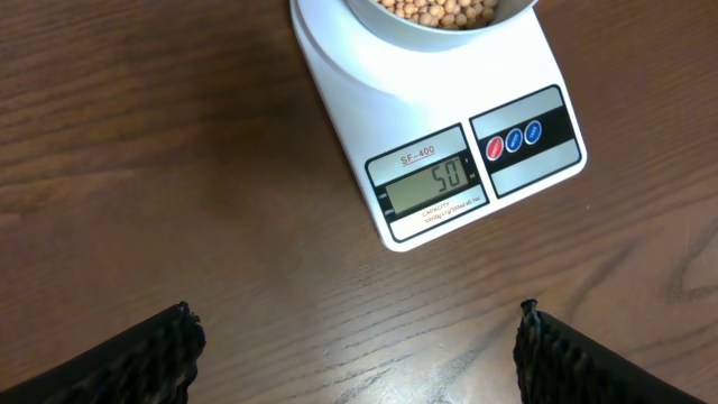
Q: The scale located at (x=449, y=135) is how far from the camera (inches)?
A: 9.0
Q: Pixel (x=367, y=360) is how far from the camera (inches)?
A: 9.3
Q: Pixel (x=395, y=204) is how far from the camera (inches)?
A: 8.8
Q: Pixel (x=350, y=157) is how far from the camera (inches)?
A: 8.6
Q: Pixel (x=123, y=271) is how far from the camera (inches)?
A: 8.7
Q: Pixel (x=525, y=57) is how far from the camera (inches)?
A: 9.3
